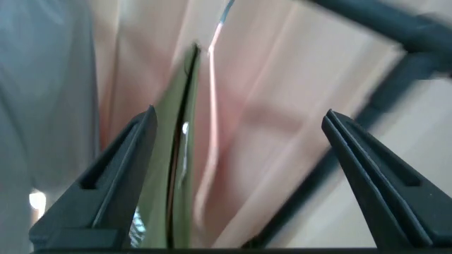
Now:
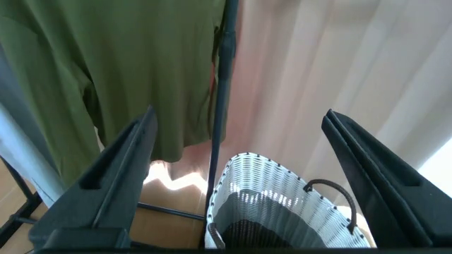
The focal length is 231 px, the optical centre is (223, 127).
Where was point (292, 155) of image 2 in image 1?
out of view
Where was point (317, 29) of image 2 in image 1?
[354, 201]
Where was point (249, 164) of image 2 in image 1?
out of view
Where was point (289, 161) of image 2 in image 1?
out of view
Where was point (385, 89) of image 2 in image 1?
out of view
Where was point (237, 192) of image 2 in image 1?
out of view
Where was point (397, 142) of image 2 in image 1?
out of view
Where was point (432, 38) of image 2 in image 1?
out of view
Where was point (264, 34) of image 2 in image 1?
[293, 184]
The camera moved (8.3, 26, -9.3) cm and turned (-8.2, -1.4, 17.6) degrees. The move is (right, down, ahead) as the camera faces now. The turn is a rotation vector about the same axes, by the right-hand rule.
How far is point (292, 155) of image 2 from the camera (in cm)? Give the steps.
In image 1: out of view, so can't triangulate
Depth by eye ≈ 94.3 cm
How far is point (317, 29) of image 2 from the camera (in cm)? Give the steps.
In image 1: (354, 201)
Lens distortion: small
With the camera's turn undone = (354, 201) rotated by (8.2, 1.4, -17.6) degrees = (370, 124)
Shift in y = 124 - 29 = 95 px
Pixels from centre = 124 - 127 = -3 px
Depth = (focal length * move down - pixels from centre * move ahead) / shift = (231 * 26 - (-3) * (-9.3)) / 95 = (6006 - 27.9) / 95 = 5978.1 / 95 = 62.9 cm
